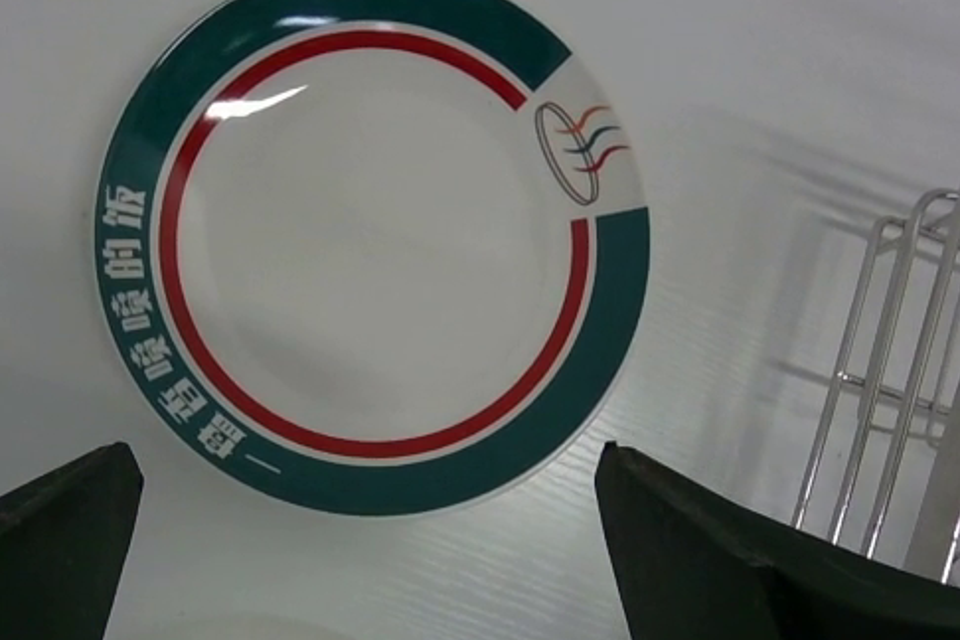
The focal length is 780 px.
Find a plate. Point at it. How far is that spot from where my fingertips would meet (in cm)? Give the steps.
Where the fingertips would meet: at (363, 463), depth ≈ 14.9 cm
Plate: at (372, 238), depth ≈ 29.1 cm
Forward = object depth − fingertip depth = 29.1 − 14.9 = 14.2 cm
Right of the fingertips ≈ -0.3 cm
Down from the fingertips ≈ -6.7 cm
Total distance = √(forward² + right² + down²) = √(14.2² + (-0.3)² + (-6.7)²) = 15.7 cm
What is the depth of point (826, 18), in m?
0.312
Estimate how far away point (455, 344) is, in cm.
29.4
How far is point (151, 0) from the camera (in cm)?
28.5
